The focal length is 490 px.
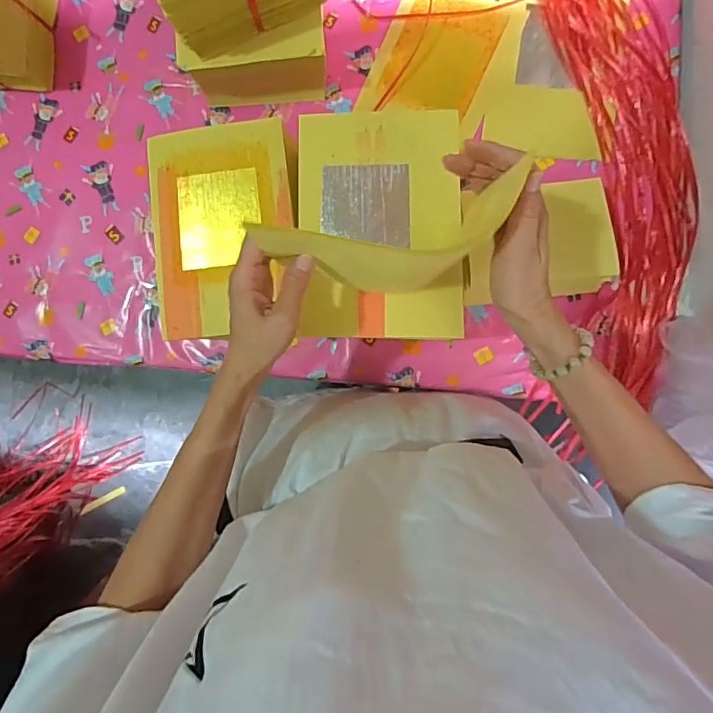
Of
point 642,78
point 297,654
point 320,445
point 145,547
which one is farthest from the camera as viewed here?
point 642,78

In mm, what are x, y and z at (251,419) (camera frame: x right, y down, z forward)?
(-130, 71, 603)

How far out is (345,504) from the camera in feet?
1.070

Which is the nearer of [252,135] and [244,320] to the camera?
[244,320]

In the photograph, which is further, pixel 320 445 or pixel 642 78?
pixel 642 78

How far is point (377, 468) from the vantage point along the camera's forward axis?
0.379 m

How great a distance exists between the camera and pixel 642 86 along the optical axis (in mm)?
597

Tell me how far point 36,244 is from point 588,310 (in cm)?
73.1

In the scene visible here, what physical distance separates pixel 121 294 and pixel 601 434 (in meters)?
0.580

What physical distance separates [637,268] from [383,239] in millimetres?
332

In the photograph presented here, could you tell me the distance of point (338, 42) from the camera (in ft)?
2.013

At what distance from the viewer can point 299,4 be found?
0.478 meters

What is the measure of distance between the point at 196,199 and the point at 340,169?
0.166m

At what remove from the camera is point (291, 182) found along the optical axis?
1.682 feet

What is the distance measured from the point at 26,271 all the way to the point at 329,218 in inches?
17.87

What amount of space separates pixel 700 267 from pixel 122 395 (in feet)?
4.510

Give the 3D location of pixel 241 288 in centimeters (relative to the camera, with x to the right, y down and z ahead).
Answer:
(-9.2, -5.5, 37.9)

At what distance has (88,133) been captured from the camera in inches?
24.44

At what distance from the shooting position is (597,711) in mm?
196

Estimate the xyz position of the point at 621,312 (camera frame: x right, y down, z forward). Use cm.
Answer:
(31.6, -5.9, 61.8)

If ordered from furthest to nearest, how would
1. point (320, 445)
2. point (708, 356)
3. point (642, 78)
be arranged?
point (642, 78) → point (708, 356) → point (320, 445)

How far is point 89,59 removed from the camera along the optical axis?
61.1cm

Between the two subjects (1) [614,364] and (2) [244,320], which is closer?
(2) [244,320]
